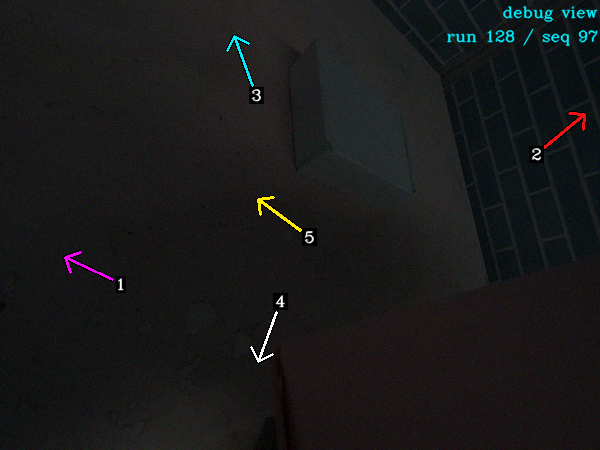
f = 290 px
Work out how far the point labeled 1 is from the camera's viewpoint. 5.6 in.
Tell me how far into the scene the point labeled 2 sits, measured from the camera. 23.4 in.
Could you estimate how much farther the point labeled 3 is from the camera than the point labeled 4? 3.2 in.
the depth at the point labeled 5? 9.4 in.
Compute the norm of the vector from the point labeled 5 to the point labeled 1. 5.2 in.
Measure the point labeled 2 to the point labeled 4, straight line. 29.4 in.
